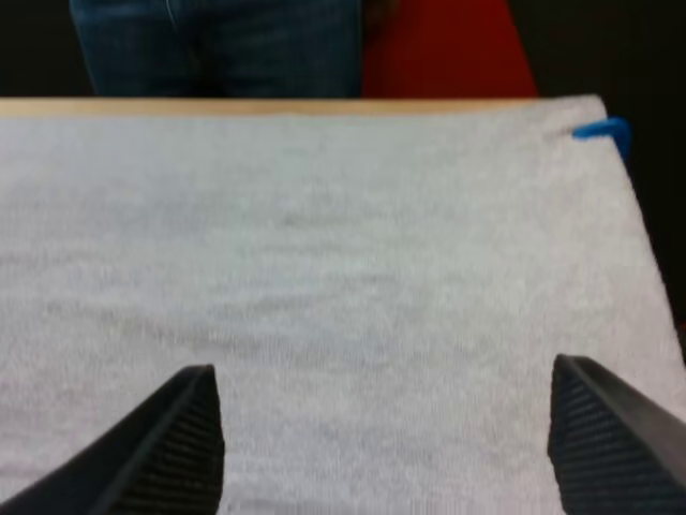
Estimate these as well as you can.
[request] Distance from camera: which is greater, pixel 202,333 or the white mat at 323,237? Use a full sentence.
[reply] When pixel 202,333 and the white mat at 323,237 are compared by camera distance, the farther is the white mat at 323,237.
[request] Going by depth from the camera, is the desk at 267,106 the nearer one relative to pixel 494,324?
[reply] Nope
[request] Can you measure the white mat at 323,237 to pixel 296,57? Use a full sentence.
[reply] Measured in 3D, the distance from the white mat at 323,237 to pixel 296,57 is 33.7 cm.
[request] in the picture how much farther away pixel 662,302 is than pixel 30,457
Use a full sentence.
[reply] The depth gap between pixel 30,457 and the farther pixel 662,302 is 7.0 cm.
